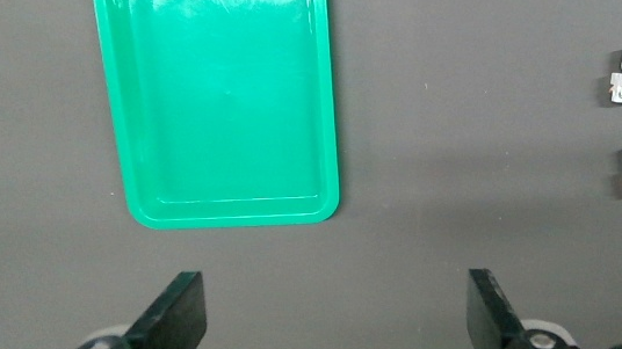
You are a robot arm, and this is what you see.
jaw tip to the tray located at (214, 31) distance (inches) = 17.6
